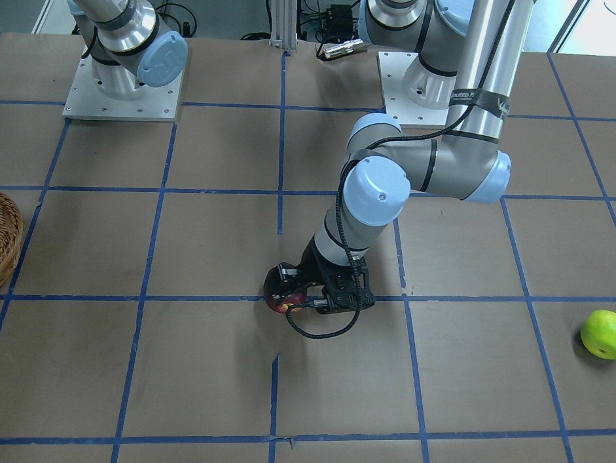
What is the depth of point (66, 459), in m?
0.704
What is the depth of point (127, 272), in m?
0.863
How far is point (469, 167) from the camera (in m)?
0.607
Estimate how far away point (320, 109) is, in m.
1.091
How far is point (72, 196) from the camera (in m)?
0.943
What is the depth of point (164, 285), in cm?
86.0
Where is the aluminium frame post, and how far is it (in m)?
(284, 4), 1.090 m
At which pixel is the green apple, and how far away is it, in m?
(608, 334), 0.774 m
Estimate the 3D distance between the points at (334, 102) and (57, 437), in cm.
87.1
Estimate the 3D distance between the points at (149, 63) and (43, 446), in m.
0.674
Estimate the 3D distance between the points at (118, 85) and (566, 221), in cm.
103.3
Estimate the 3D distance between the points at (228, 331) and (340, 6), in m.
1.996
